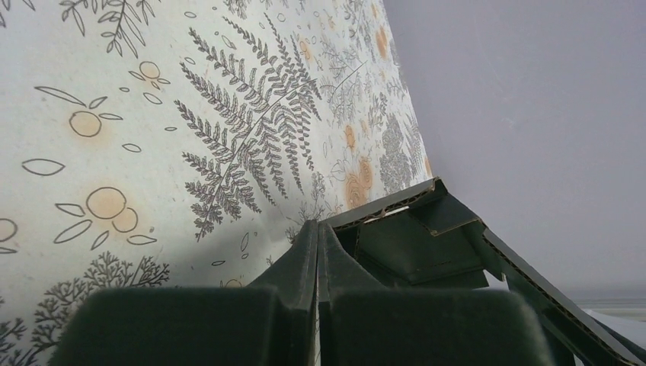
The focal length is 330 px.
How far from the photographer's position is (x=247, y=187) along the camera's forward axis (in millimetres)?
154

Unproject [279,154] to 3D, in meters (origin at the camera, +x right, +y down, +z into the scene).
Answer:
(-0.025, -0.018, 0.183)

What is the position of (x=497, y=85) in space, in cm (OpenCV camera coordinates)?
(30.7, -17.8, 57.5)

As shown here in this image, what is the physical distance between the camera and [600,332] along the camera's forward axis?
0.490 ft

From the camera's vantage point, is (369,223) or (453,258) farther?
(453,258)

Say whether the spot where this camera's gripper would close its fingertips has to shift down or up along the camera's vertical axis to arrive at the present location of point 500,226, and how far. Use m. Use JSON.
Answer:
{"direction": "down", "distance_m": 0.064}

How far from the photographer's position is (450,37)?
0.564 meters

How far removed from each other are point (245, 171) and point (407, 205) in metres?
0.086

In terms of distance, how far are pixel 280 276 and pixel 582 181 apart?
2.316 feet

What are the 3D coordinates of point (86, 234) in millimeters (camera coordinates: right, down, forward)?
(-67, 13, 91)

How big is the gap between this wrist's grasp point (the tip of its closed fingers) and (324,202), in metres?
0.070

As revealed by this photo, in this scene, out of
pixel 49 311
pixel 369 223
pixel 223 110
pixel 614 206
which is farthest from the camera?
pixel 614 206

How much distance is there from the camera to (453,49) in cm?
57.1

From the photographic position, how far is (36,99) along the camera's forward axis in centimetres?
8.6

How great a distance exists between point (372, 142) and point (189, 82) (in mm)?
226

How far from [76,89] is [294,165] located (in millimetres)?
115

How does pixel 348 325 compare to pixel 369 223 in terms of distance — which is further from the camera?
pixel 369 223

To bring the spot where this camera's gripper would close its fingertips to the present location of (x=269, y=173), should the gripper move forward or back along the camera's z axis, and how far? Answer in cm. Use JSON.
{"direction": "forward", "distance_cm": 2.2}

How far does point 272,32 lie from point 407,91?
1.333 ft

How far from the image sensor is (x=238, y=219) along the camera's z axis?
0.145m

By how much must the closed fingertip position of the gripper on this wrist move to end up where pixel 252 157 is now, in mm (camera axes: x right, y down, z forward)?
(-33, -33, 12)

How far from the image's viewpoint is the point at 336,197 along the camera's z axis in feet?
0.774

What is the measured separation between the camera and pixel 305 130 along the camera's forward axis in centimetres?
21.5

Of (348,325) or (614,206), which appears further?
(614,206)

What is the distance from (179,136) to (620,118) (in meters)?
0.690

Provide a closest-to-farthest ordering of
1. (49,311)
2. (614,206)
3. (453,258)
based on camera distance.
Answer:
(49,311) → (453,258) → (614,206)

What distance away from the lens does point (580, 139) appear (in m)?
0.569
